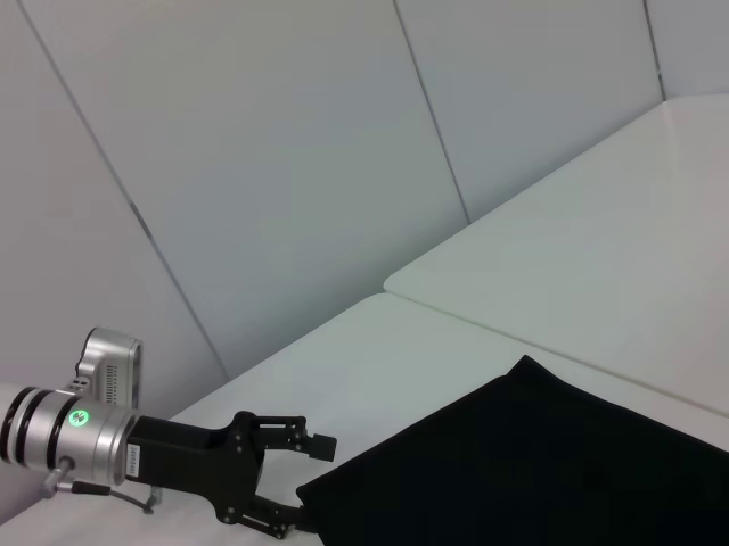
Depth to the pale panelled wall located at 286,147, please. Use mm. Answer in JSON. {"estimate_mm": 839}
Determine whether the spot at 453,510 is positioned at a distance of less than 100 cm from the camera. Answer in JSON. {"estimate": true}
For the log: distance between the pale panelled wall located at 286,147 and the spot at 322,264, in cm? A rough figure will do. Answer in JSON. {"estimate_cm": 16}
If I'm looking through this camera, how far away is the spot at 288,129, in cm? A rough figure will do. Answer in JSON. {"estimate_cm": 83}
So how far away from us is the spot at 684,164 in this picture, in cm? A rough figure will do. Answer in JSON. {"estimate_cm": 85}
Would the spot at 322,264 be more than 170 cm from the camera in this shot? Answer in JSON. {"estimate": false}
